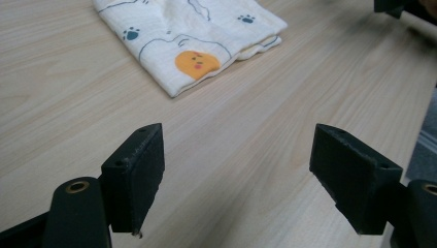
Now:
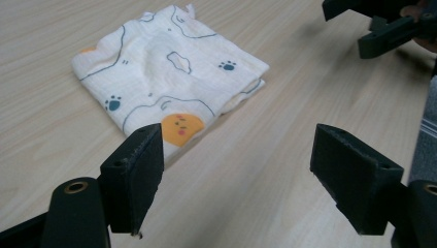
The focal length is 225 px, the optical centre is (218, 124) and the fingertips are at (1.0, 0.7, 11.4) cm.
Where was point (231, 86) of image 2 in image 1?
[249, 36]
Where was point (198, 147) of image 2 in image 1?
[212, 85]
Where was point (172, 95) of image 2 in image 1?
[190, 35]
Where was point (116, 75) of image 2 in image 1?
[136, 11]
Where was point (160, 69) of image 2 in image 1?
[180, 11]
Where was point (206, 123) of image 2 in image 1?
[222, 63]
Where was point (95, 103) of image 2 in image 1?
[112, 36]
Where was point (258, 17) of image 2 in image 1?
out of view
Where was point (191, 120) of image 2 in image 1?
[207, 58]
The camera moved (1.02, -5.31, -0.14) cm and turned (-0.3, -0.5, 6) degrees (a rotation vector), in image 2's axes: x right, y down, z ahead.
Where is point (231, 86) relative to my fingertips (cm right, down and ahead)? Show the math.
In image 1: (249, 36)
Lens distortion: small
Without the rotation = (249, 36) rotated by (0.3, 0.5, -6) degrees = (242, 32)
Shift in y = 32 − 86 = -54 px
Pixels from centre = 32 − 124 = -92 px
Depth = (focal length × move down − pixels from centre × move ahead) / shift = (225 × (-5.31) − (-92) × (-0.14)) / (-54) = (-1194.75 − 12.88) / (-54) = -1207.63 / (-54) = 22.4 cm
Right of the camera = (x − centre x) × depth / focal length = (231 − 218) × 22.4 / 225 = 1.3 cm
Down from the camera = (y − centre y) × depth / focal length = (86 − 124) × 22.4 / 225 = -3.8 cm
Offset = (right, down, depth) − fingertips = (1.3, -3.8, 22.4) − (1.0, 0.7, 11.4) = (0.3, -4.5, 11.0) cm
Between the fingers? no
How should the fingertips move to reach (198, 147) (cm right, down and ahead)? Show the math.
In image 1: (212, 85)
Lens distortion: small
Without the rotation = (212, 85) rotated by (0.3, 0.5, -6) degrees = (210, 85)
Shift in y = 85 − 147 = -62 px
Pixels from centre = 85 − 124 = -39 px
Depth = (focal length × move down − pixels from centre × move ahead) / shift = (225 × (-5.31) − (-39) × (-0.14)) / (-62) = (-1194.75 − 5.46) / (-62) = -1200.21 / (-62) = 19.4 cm
Right of the camera = (x − centre x) × depth / focal length = (198 − 218) × 19.4 / 225 = -1.7 cm
Down from the camera = (y − centre y) × depth / focal length = (147 − 124) × 19.4 / 225 = 2.0 cm
Offset = (right, down, depth) − fingertips = (-1.7, 2.0, 19.4) − (1.0, 0.7, 11.4) = (-2.7, 1.3, 8.0) cm
Between the fingers? no
